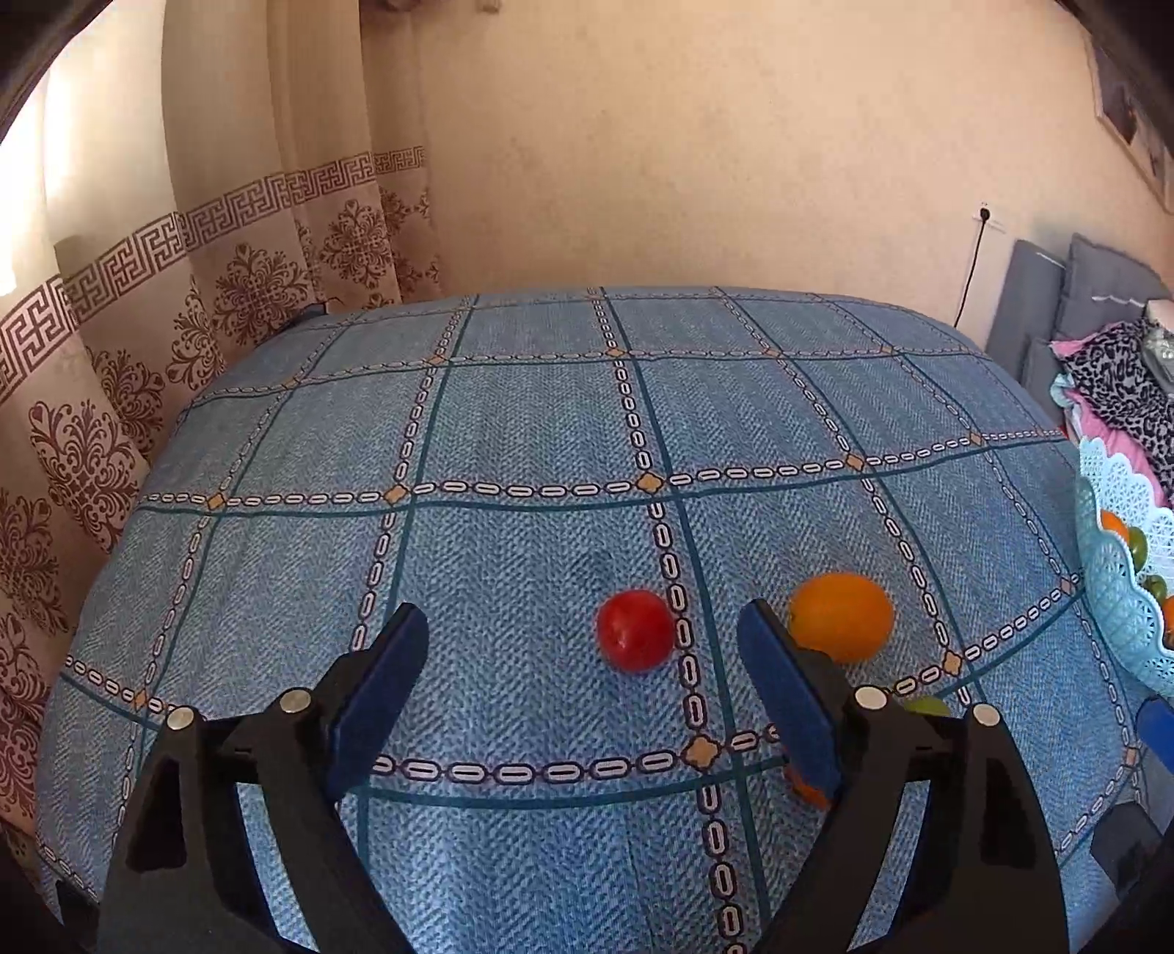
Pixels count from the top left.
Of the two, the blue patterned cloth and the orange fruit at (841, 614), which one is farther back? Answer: blue patterned cloth
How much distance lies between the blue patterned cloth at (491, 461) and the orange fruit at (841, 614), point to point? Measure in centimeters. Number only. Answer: 17.7
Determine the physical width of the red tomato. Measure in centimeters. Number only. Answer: 2.7
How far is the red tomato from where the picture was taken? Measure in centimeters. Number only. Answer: 14.7
